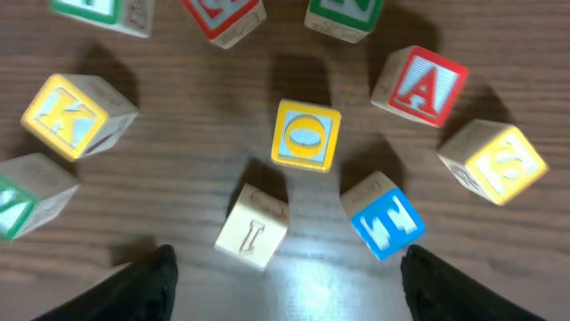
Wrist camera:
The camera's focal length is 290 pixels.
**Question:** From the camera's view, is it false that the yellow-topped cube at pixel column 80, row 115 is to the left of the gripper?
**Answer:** no

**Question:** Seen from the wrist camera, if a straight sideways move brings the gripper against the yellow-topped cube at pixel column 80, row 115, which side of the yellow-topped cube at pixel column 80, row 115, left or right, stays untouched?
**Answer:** left

